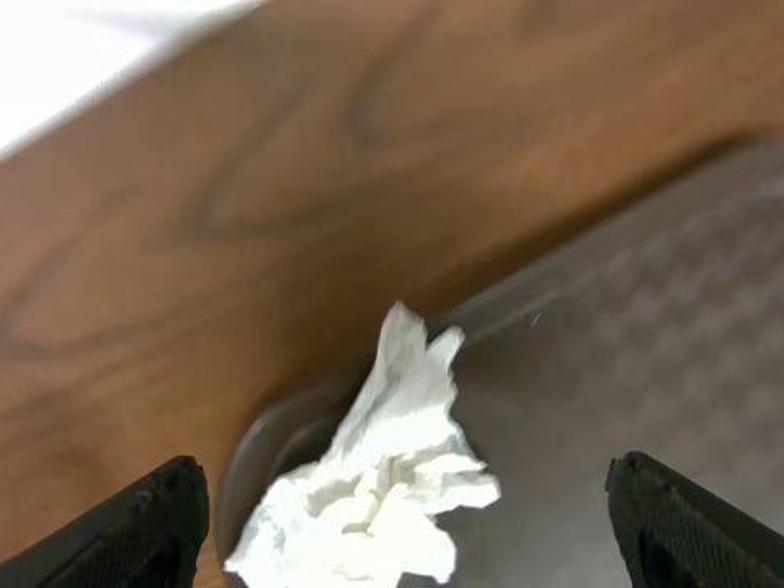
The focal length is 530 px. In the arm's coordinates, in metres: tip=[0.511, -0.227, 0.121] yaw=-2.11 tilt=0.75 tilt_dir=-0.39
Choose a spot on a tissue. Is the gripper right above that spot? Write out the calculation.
Tissue: at (340, 530)
Where the gripper would land: (438, 465)
Offset right in the picture ~ -0.035 m
Offset up in the picture ~ -0.023 m
Picture right, in the arm's axes = (cos(yaw), sin(yaw)) = (cos(-2.11), sin(-2.11)) = (-0.513, -0.858)
Picture up, in the arm's axes = (-sin(yaw), cos(yaw)) = (0.858, -0.513)
Move = offset right * picture right + offset up * picture up = -0.035 * (-0.513, -0.858) + (-0.023) * (0.858, -0.513) = (-0.002, 0.042) m
Target = tip + move = (0.511, -0.227) + (-0.002, 0.042) = (0.509, -0.185) m
Length of the move = sqrt((-0.002)**2 + 0.042**2) = 0.042 m
Lined up (within 0.02 m)? 0.042 >= 0.02, so no
